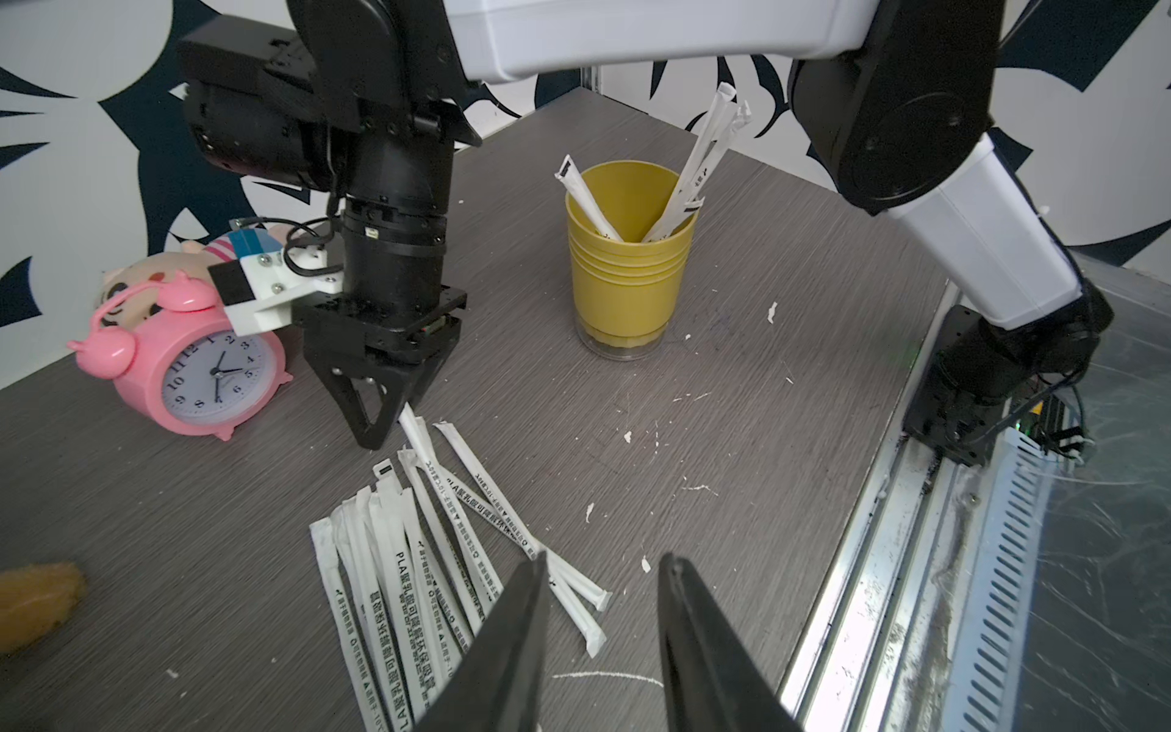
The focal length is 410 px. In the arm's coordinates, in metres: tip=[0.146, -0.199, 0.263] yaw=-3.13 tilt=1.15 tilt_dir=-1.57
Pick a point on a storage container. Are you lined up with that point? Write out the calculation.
Storage container: pixel (626, 266)
Where the gripper would land, going straight down: (595, 662)
Offset right in the picture ≈ 0.028 m
Offset up in the picture ≈ 0.246 m
Picture right, in the arm's axes = (cos(yaw), sin(yaw)) = (cos(-3.13), sin(-3.13)) = (-1.000, -0.012)
Picture up, in the arm's axes = (-sin(yaw), cos(yaw)) = (0.012, -1.000)
Move = offset right × picture right + offset up × picture up = 0.028 × (-1.000, -0.012) + 0.246 × (0.012, -1.000) = (-0.025, -0.246) m
Goal = tip + move = (0.146, -0.199) + (-0.025, -0.246) = (0.121, -0.445) m
Length of the move = √((-0.025)² + (-0.246)²) = 0.247 m
Lined up (within 0.02 m)? 0.247 ≥ 0.02, so no
